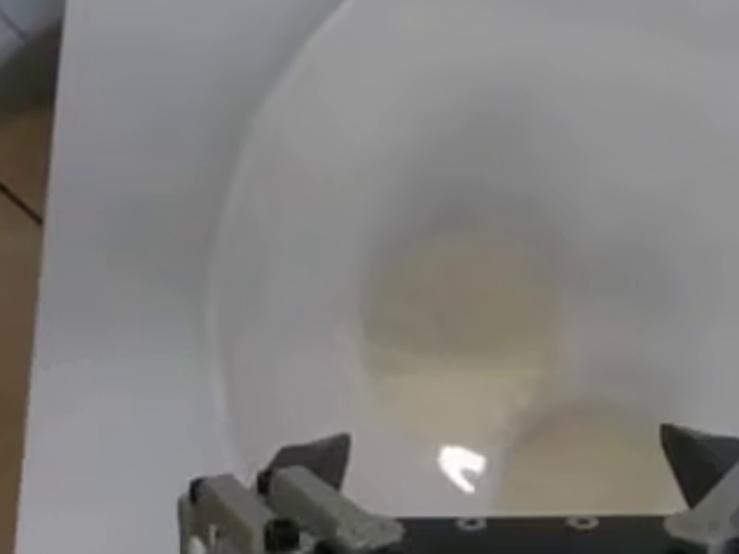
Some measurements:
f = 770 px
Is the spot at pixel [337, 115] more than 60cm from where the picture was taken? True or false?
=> false
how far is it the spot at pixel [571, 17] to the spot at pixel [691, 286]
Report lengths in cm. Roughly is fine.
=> 13cm
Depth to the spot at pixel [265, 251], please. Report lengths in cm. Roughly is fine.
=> 30cm
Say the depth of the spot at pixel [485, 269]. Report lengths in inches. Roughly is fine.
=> 12in
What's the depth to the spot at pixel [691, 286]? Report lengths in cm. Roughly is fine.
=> 33cm
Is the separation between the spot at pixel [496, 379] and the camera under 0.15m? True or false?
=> false
